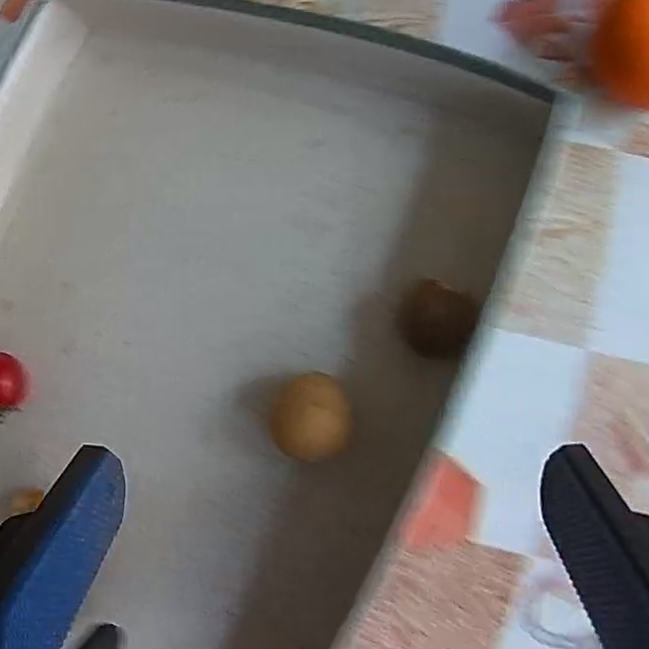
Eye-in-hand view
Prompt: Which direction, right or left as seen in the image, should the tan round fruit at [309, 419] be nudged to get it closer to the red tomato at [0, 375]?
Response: left

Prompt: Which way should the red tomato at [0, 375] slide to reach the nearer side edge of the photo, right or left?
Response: left

